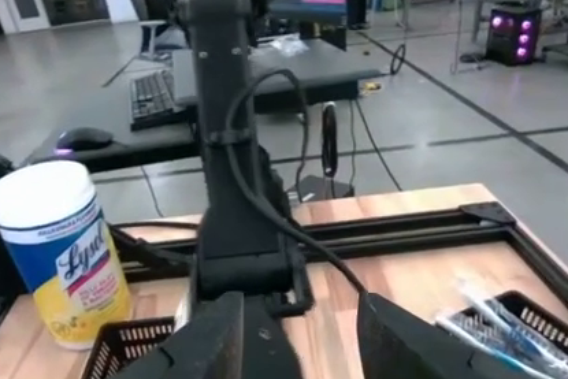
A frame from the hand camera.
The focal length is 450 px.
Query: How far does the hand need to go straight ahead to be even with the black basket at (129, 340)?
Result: 13.4 in
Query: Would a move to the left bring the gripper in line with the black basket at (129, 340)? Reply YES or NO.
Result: YES
